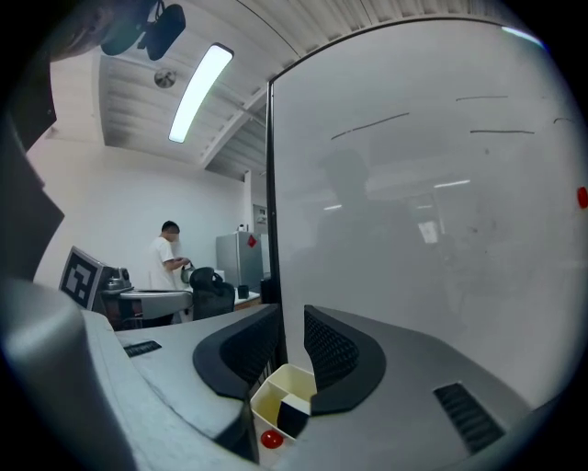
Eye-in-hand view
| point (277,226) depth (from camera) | 255 mm. |
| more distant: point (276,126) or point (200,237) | Point (200,237). |
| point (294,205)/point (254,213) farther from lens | Point (254,213). |
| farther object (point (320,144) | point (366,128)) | Point (320,144). |
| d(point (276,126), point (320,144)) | 160 mm. |
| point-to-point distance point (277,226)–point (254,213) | 2788 mm. |
